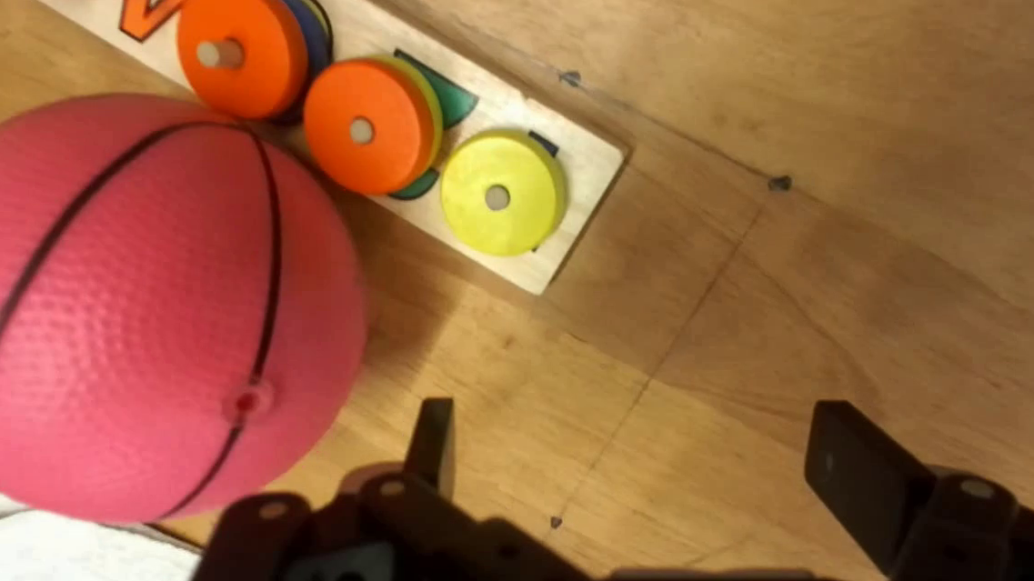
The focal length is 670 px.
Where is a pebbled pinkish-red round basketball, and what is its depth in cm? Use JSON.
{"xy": [141, 310], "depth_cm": 14.0}
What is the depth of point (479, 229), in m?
0.20
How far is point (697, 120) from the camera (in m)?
0.19
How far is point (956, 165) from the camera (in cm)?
18.0
